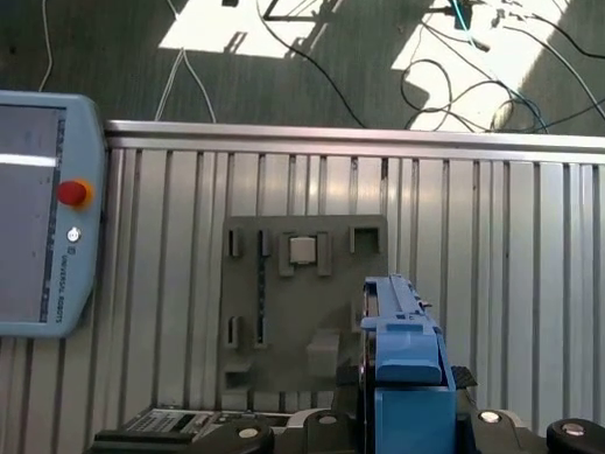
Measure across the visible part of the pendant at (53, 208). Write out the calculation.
True span ≈ 29.5 cm
Opposite edges: (53, 93), (53, 336)
Span in the image = 336 - 93 = 243 px
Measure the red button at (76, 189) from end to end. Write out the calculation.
True span ≈ 3.5 cm
Opposite edges: (70, 206), (81, 178)
Span in the image = sqrt((81 - 70)^2 + (206 - 178)^2) = 30 px
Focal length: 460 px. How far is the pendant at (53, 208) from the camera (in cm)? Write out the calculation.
Distance = focal length * true span / span in the image = 460 * 29.5 / 243 = 55.8 cm
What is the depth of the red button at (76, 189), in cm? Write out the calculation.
Distance = focal length * true span / span in the image = 460 * 3.5 / 30 = 53.7 cm
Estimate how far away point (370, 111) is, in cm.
146.3
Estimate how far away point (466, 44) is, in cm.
148.7
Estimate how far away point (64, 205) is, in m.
0.553
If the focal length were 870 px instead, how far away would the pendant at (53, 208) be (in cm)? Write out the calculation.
Distance = focal length * true span / span in the image = 870 * 29.5 / 243 = 105.6 cm
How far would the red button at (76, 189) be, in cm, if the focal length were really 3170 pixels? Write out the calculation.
Distance = focal length * true span / span in the image = 3170 * 3.5 / 30 = 369.8 cm
